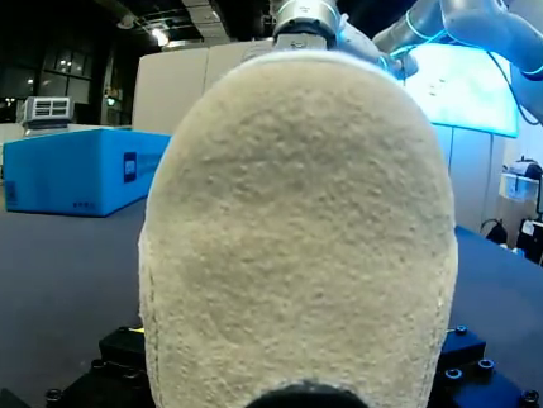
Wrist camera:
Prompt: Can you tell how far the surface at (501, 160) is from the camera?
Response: Around 6.9 ft

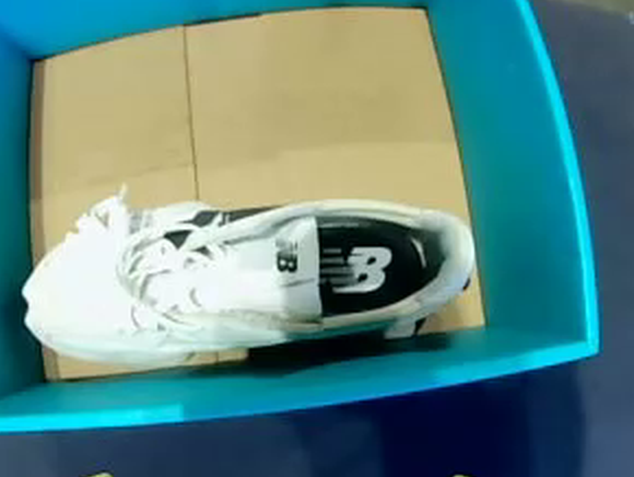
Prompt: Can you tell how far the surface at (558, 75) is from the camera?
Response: Around 1.3 ft

